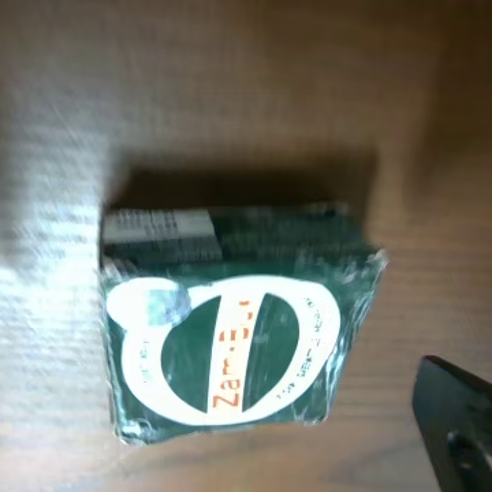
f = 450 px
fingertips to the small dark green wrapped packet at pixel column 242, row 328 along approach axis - 1.6 cm.
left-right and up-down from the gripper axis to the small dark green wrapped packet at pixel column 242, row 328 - Right by 1.5 cm / up by 0.9 cm.
